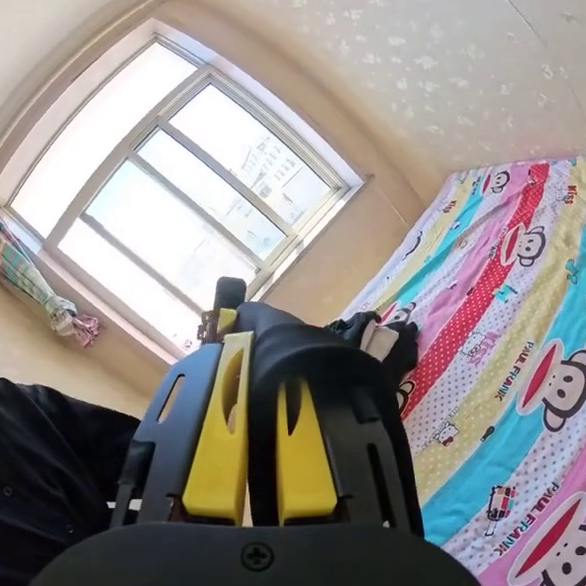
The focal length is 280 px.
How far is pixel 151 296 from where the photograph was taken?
153.5 cm

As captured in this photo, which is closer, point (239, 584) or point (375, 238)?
point (239, 584)

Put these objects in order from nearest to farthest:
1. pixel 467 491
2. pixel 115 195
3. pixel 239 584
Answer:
pixel 239 584, pixel 467 491, pixel 115 195

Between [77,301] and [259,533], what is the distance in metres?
1.671

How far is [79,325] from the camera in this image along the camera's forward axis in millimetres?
1167

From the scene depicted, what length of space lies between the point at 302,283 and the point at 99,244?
4.094ft

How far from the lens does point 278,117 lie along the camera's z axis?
5.218ft

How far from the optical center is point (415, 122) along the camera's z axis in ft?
4.082

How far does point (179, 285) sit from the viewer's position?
1.586 meters

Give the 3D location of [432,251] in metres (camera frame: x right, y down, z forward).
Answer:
(0.545, -0.174, 1.032)

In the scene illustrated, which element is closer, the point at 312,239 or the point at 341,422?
the point at 341,422

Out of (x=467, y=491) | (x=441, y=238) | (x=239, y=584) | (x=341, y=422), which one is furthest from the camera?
(x=441, y=238)

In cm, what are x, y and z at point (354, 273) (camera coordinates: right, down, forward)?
(35.8, -11.7, 160.3)

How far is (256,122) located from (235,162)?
32.3cm

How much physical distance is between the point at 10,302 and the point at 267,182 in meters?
1.678

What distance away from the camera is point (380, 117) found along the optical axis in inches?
54.64

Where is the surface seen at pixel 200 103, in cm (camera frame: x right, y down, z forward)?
(-54.1, -124.6, 152.6)

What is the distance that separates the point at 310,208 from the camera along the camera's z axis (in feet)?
5.744

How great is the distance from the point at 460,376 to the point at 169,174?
172.6cm

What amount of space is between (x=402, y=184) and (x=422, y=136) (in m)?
0.393

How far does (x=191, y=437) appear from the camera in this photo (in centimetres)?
6.6

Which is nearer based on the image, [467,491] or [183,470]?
[183,470]

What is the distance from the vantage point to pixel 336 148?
154.9cm
